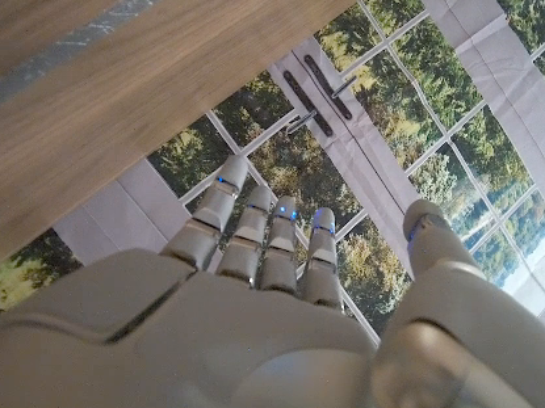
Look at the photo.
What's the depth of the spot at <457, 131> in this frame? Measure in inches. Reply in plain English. Measured from the camera, the spot at <457, 131> is 20.8 inches away.
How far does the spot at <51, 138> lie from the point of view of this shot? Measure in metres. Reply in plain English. The spot at <51, 138> has a depth from the camera of 0.299 metres.
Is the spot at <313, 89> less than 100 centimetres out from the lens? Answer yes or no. yes
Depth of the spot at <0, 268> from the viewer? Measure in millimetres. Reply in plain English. The spot at <0, 268> has a depth from the camera of 459 millimetres.
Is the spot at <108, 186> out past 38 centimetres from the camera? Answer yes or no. yes
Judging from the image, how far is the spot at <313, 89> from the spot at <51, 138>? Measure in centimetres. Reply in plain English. Measured in 3D, the distance from the spot at <313, 89> to the spot at <51, 138> is 36.3 centimetres.
